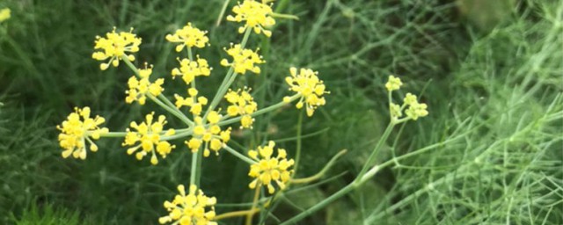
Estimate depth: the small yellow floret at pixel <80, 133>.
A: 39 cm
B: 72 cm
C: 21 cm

C

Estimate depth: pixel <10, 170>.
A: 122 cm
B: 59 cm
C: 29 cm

C

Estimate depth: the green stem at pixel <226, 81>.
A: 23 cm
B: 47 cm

A

